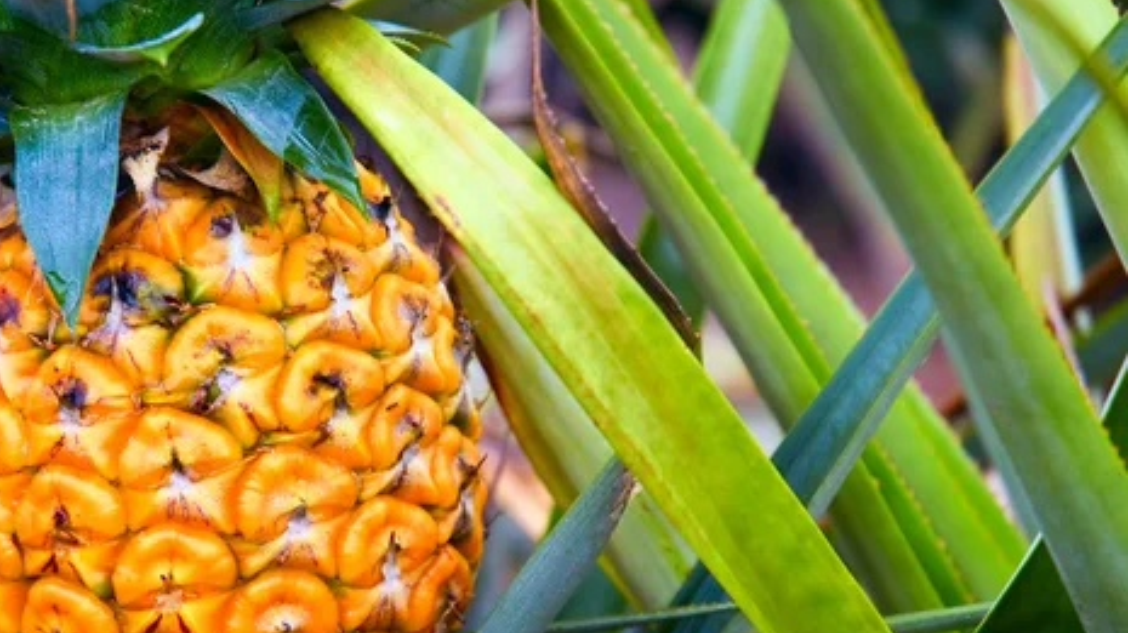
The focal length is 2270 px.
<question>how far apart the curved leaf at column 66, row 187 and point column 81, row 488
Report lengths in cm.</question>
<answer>6.6</answer>
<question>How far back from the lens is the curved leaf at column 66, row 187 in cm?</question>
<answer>48.5</answer>
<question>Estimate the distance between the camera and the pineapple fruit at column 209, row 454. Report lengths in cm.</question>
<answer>49.7</answer>
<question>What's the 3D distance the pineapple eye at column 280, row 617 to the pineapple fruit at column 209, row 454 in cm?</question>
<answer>4.0</answer>
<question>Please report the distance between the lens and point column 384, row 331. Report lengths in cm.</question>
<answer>50.9</answer>
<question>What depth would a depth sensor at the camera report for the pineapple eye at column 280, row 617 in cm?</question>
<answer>50.6</answer>
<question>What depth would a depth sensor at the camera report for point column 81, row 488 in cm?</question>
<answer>49.9</answer>
